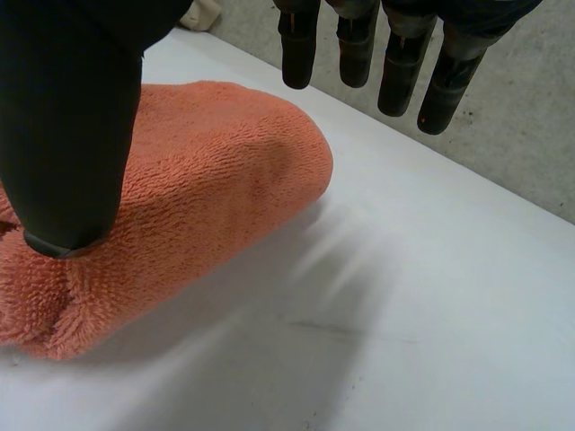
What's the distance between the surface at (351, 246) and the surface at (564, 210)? 46.7 centimetres or so.
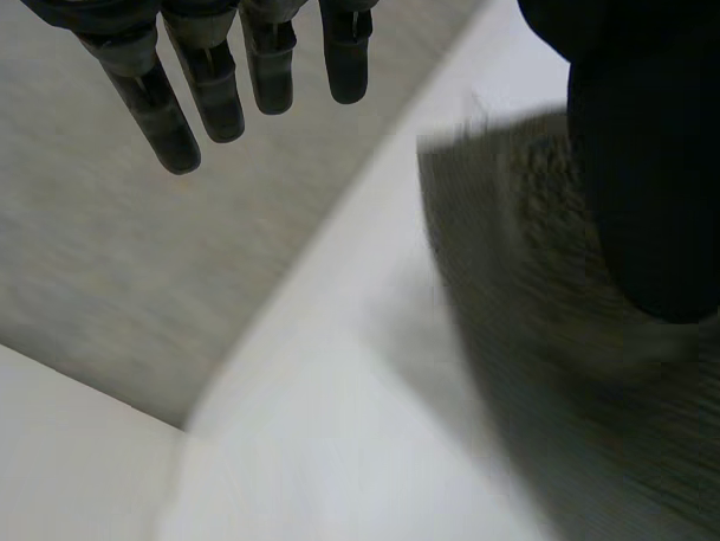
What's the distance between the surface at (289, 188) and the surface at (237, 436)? 28.9 centimetres or so.
